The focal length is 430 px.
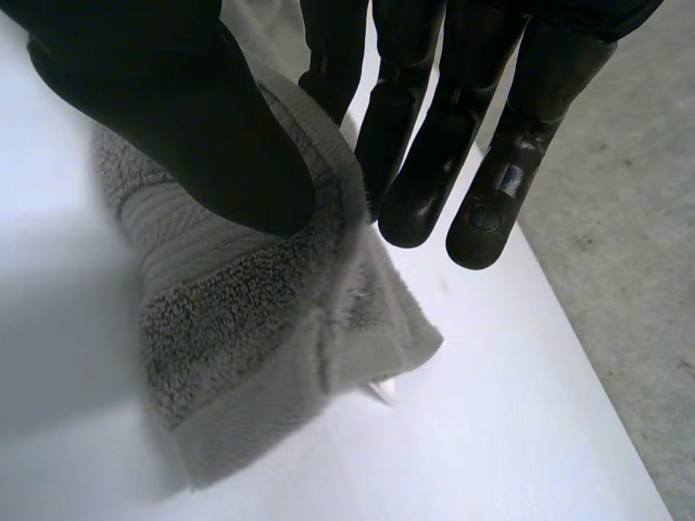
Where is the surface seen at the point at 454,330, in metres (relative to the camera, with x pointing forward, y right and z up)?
(0.381, 0.099, -0.066)

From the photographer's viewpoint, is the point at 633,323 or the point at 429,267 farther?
the point at 633,323

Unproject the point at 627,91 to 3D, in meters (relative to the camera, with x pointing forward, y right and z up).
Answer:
(0.575, 0.385, 0.225)

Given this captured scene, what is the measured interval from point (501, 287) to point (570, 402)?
16.7cm

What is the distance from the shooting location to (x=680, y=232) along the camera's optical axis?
0.556 meters

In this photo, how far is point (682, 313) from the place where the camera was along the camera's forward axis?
0.562 m

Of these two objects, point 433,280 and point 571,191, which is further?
point 571,191

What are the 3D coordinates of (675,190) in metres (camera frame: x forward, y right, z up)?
(0.554, 0.435, 0.087)

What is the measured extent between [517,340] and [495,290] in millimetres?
59

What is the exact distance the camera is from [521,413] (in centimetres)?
41.1

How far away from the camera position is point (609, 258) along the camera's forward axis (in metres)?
0.607

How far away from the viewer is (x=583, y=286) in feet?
2.072

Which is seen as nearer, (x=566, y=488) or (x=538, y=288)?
(x=566, y=488)

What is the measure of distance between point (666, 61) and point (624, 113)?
0.072 metres

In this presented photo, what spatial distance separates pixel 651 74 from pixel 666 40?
0.134 feet

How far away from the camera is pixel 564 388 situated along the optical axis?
0.514m

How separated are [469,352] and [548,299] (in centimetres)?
29.3

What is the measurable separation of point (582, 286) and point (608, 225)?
3.75 inches

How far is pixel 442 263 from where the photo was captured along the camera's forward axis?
1.362 feet

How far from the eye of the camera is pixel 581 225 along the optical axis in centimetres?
62.5

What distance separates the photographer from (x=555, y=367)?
0.520m
